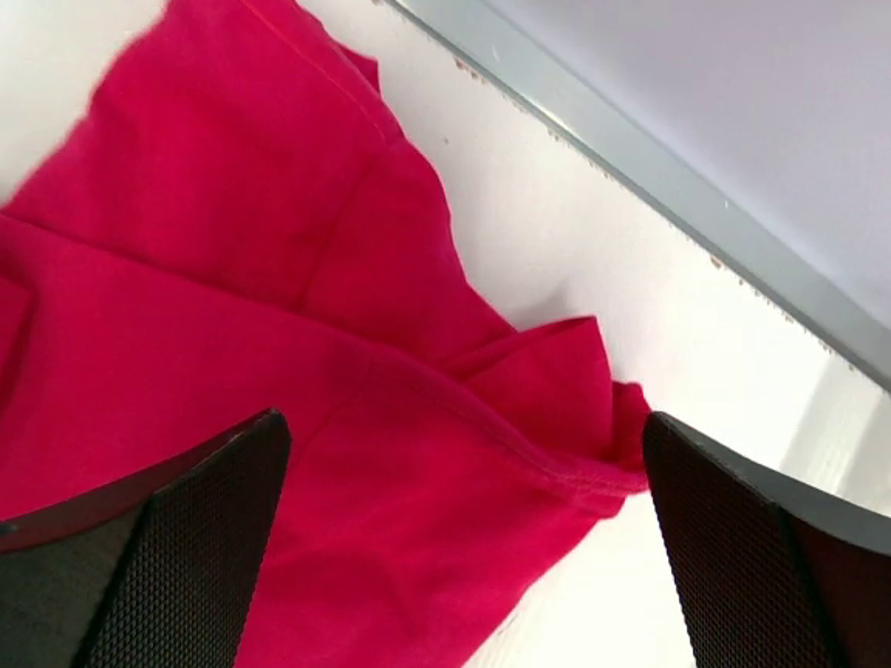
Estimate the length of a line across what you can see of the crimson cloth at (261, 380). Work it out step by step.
Actual size ≈ 20.2 cm
Opposite edges: (44, 163), (501, 619)
Apparent size = √((501 - 44)² + (619 - 163)²) = 646 px
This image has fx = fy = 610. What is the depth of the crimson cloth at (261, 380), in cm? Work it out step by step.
Depth = focal length × actual size / apparent size = 610 × 20.2 / 646 = 19.1 cm
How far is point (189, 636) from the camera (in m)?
0.100
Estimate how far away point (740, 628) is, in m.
0.098
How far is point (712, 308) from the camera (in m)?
0.254
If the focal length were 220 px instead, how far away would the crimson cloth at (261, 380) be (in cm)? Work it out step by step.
Depth = focal length × actual size / apparent size = 220 × 20.2 / 646 = 6.9 cm
